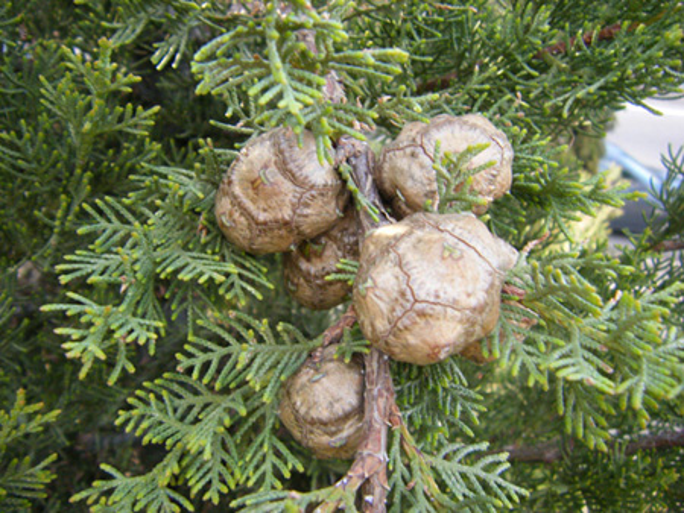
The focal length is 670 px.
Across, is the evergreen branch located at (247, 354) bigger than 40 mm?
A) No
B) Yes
A
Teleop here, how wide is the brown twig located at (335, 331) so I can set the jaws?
3 mm
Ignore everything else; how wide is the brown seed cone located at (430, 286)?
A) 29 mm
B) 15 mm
A
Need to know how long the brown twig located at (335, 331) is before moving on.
14 mm
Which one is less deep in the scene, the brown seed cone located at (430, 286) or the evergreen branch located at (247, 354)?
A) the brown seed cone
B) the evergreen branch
A
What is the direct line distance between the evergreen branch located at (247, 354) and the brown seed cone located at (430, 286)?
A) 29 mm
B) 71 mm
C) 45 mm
C
